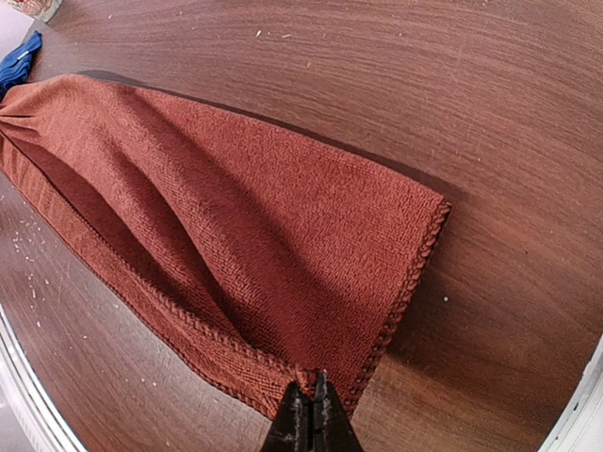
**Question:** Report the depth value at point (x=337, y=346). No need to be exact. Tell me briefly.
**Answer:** The depth is 131 mm.

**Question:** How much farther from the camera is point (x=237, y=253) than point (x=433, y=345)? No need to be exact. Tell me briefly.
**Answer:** I'd say 22 mm.

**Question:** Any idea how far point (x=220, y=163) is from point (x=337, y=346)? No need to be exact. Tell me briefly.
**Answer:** approx 115 mm

